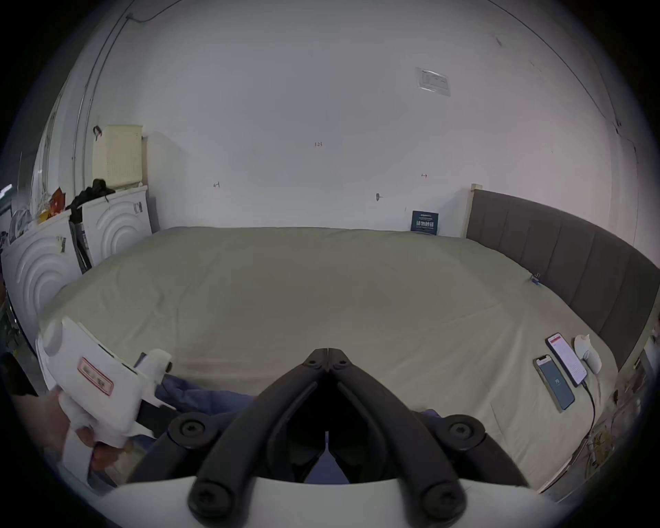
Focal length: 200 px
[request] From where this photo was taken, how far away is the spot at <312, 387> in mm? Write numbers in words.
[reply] seventy-four millimetres
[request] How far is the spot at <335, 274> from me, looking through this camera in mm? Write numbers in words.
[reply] five hundred thirty-two millimetres
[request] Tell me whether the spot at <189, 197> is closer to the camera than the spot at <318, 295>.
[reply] no
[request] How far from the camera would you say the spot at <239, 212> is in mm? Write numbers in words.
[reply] one thousand seventy-nine millimetres
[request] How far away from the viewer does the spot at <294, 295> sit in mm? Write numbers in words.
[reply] four hundred thirty-three millimetres
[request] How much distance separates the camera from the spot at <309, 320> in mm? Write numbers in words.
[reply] three hundred sixty-one millimetres
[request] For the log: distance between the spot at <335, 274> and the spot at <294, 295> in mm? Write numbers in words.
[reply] one hundred forty-three millimetres
